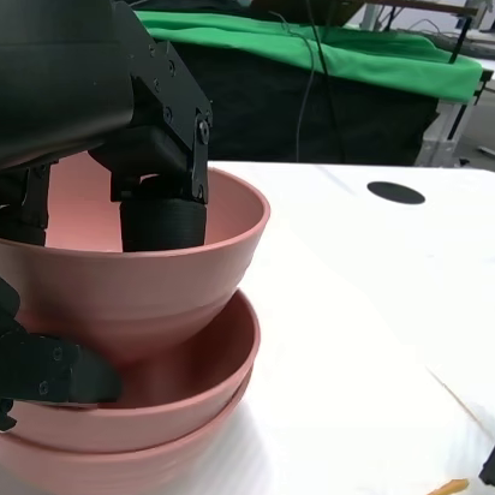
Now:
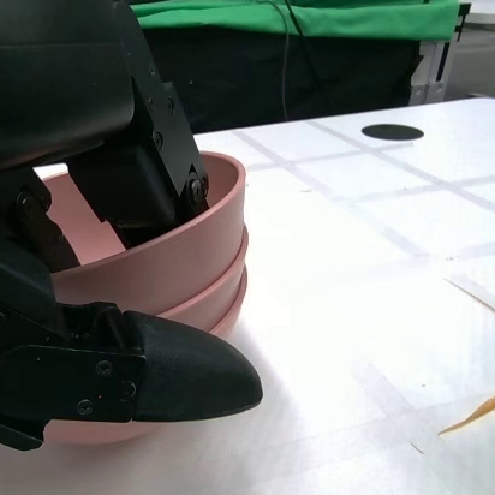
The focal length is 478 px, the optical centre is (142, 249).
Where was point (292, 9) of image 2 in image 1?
[321, 46]
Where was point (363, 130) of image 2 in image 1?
[368, 185]
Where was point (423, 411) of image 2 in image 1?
[375, 489]
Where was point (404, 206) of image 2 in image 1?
[393, 274]
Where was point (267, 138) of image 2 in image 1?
[275, 177]
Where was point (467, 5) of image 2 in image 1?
[490, 72]
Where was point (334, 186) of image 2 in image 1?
[331, 241]
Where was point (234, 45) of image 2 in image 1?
[260, 72]
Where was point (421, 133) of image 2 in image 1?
[422, 199]
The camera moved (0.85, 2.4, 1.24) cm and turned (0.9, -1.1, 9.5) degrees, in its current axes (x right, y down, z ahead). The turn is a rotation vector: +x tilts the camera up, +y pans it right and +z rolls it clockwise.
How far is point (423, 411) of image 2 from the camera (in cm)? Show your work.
Match in image 1: (375, 489)
Lens distortion: small
Without the rotation = (375, 489) rotated by (-0.9, 1.1, -9.5) degrees = (426, 458)
Shift in y = 458 - 411 = 47 px
Pixels from centre = 458 - 249 = 209 px
Depth = (focal length × move down - pixels from centre × move ahead) / shift = (478 × 2.4 - 209 × 1.24) / 47 = (1147.2 - 259.16) / 47 = 888.04 / 47 = 18.9 cm
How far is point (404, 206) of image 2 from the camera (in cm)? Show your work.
Match in image 1: (393, 274)
Lens distortion: small
Without the rotation = (393, 274) rotated by (-0.9, 1.1, -9.5) degrees = (406, 239)
Shift in y = 239 - 206 = 33 px
Pixels from centre = 239 - 249 = -10 px
Depth = (focal length × move down - pixels from centre × move ahead) / shift = (478 × 2.4 - (-10) × 1.24) / 33 = (1147.2 - (-12.4)) / 33 = 1159.6 / 33 = 35.1 cm
